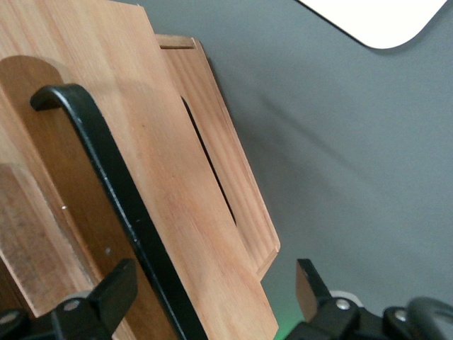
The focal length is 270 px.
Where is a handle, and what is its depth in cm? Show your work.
Pixel: (71, 97)
Edge pixels: (51, 85), (195, 310)
Span in the image = √((195 − 51)² + (310 − 85)²) = 267 px
Actual span ≈ 13.0 cm
Distance from the camera = focal length × actual span / span in the image = 270 × 13.0 / 267 = 13.1 cm
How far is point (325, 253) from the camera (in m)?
0.404
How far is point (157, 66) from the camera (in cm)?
20.6
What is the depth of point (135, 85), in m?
0.187
